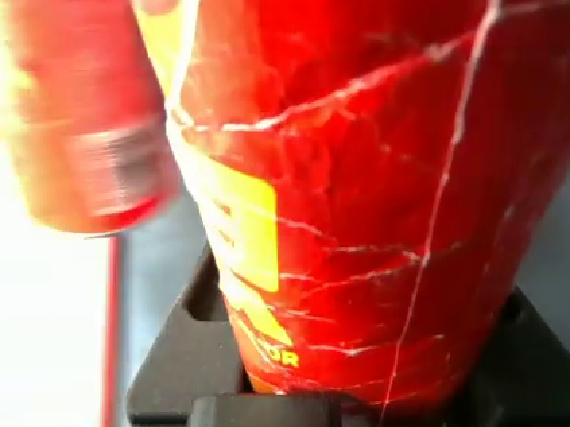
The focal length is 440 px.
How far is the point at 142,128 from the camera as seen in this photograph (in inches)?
6.65

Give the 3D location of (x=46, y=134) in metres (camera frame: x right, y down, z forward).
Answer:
(-0.085, -0.028, 0.159)

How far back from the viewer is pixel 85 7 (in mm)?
140

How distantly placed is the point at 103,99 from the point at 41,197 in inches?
1.93

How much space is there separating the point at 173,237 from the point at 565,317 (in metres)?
0.243

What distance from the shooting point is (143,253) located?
0.294 m

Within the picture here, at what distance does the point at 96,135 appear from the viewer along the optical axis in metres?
0.162

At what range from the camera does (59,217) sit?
179mm

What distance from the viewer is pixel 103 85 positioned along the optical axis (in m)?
0.154

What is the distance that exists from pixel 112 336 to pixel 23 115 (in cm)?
13.9

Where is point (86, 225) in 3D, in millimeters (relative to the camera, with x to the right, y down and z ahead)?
(-80, 5, 182)

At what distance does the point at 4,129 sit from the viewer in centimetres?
15.8

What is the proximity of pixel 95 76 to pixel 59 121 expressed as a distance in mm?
21

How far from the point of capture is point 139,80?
0.160 meters

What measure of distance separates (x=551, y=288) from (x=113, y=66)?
0.250 meters

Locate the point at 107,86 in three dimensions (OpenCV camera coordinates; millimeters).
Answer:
(-62, -44, 155)

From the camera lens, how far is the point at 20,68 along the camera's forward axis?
14.5 cm
